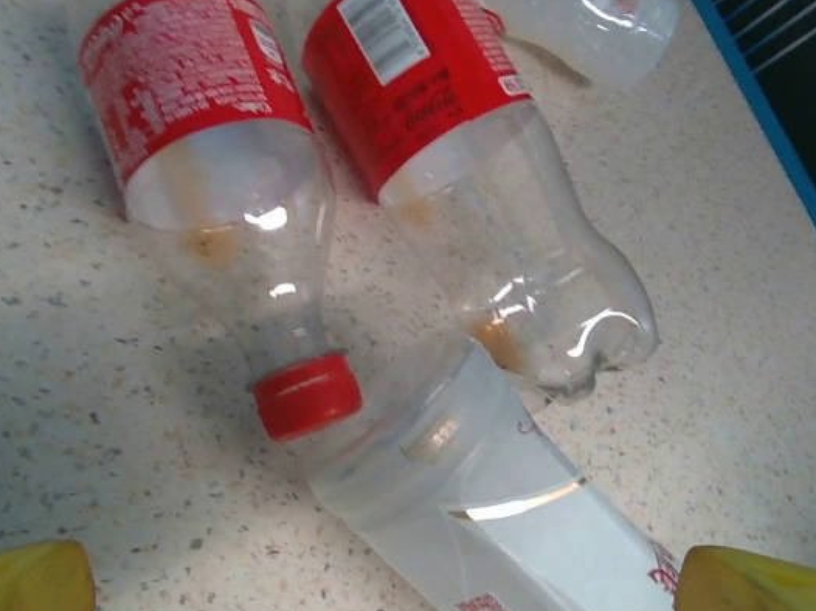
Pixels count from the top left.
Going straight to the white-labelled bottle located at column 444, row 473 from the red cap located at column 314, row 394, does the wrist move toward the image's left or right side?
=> Right
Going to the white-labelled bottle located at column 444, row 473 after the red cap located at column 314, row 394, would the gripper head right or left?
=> Right
